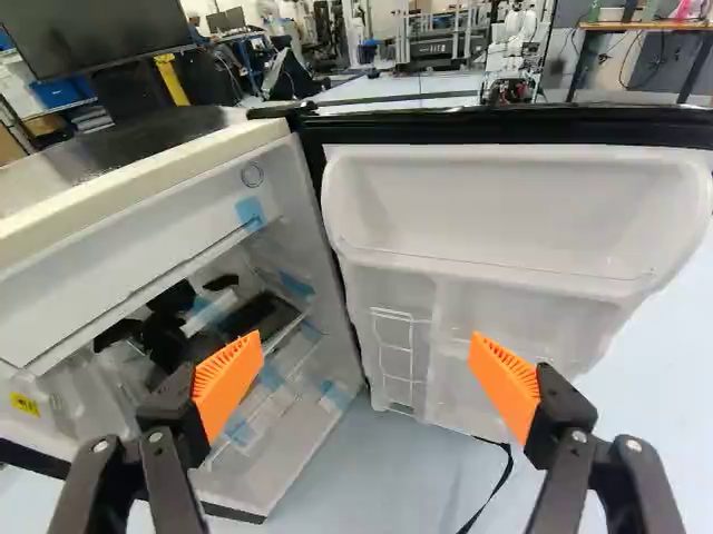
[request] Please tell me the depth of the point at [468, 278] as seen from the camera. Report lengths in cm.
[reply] 33.9 centimeters
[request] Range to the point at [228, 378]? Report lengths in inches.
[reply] 5.5 inches
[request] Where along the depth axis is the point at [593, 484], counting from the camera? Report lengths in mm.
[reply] 102 millimeters
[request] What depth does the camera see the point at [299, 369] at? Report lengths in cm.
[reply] 71.9 centimeters
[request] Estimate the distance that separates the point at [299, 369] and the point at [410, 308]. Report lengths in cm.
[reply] 43.2 centimeters
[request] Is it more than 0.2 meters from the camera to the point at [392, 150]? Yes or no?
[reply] Yes
